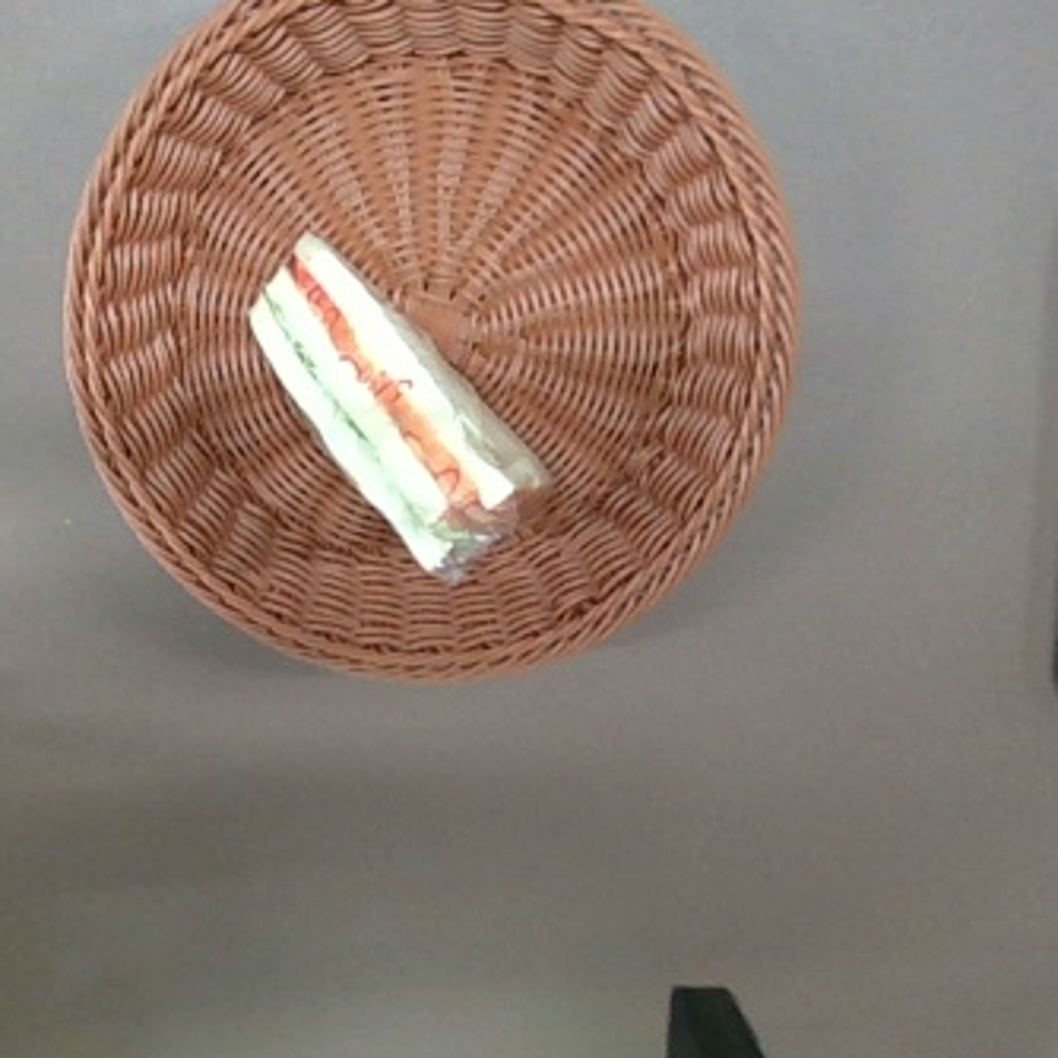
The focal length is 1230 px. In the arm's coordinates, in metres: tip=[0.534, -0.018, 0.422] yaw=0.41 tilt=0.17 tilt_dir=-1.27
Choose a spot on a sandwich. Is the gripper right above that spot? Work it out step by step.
Sandwich: pixel (391, 400)
Where the gripper would land: (384, 472)
Gap right in the image ≈ 0.002 m
Gap up in the image ≈ 0.025 m
Image right, in the arm's axes = (cos(yaw), sin(yaw)) = (cos(0.41), sin(0.41)) = (0.917, 0.399)
Image up, in the arm's axes = (-sin(yaw), cos(yaw)) = (-0.399, 0.917)
Move = gap right × image right + gap up × image up = 0.002 × (0.917, 0.399) + 0.025 × (-0.399, 0.917) = (-0.008, 0.024) m
New position = tip + move = (0.534, -0.018) + (-0.008, 0.024) = (0.526, 0.006) m
Distance to move = √((-0.008)² + 0.024²) = 0.025 m
Lined up (within 0.02 m)? 0.025 ≥ 0.02, so no
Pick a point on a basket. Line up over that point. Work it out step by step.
Basket: pixel (182, 150)
Where the gripper would land: (384, 472)
Gap right in the image ≈ -0.081 m
Gap up in the image ≈ 0.116 m
Image right, in the arm's axes = (cos(yaw), sin(yaw)) = (cos(0.41), sin(0.41)) = (0.917, 0.399)
Image up, in the arm's axes = (-sin(yaw), cos(yaw)) = (-0.399, 0.917)
Move = gap right × image right + gap up × image up = -0.081 × (0.917, 0.399) + 0.116 × (-0.399, 0.917) = (-0.121, 0.074) m
New position = tip + move = (0.534, -0.018) + (-0.121, 0.074) = (0.413, 0.056) m
Distance to move = √((-0.121)² + 0.074²) = 0.142 m
Lined up already (within 0.02 m)? 0.142 ≥ 0.02, so no
